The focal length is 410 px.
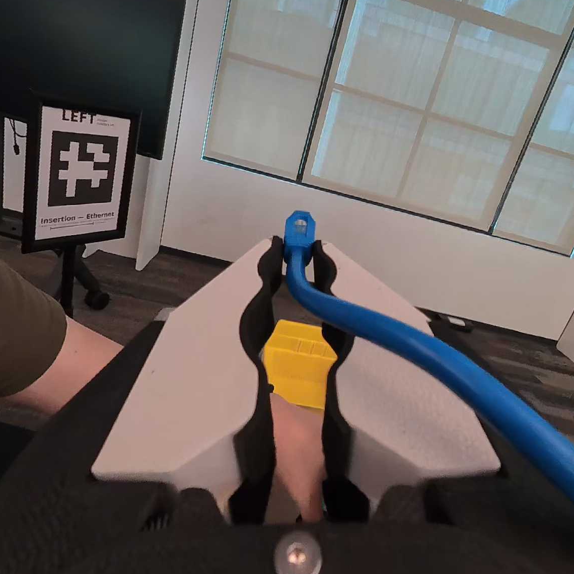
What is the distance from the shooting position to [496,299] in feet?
10.594

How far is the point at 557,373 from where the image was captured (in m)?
2.841

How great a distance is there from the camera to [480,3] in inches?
100.39

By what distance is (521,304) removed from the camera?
10.616 feet

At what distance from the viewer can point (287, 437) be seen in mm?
391

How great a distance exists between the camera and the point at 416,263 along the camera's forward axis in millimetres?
3130

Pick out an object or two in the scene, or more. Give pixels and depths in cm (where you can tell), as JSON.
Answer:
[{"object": "blue cord", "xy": [500, 404]}, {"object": "marker sign", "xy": [83, 169], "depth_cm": 86.1}]

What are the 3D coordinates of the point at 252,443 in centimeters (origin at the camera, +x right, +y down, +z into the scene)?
(-0.6, 2.8, 7.3)

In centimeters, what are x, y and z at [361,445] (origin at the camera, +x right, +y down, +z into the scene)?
(1.3, 2.7, 7.0)

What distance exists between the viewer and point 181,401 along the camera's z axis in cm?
7.8

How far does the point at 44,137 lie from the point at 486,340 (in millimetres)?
3150

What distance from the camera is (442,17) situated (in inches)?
101.78
